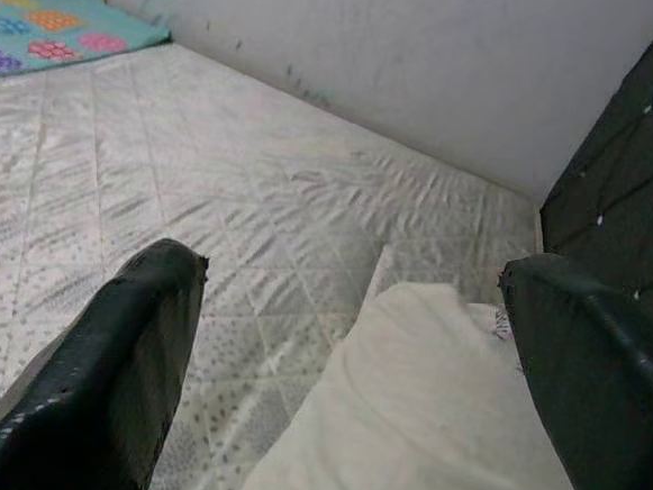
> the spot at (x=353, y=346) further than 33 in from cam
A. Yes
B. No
B. No
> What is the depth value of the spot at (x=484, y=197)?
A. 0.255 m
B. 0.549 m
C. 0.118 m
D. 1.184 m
D. 1.184 m
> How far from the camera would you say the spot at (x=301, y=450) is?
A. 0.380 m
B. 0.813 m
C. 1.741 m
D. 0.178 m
A. 0.380 m
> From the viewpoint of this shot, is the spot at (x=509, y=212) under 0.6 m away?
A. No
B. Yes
A. No
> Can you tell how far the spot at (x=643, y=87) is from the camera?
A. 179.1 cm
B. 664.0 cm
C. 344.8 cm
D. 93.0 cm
D. 93.0 cm
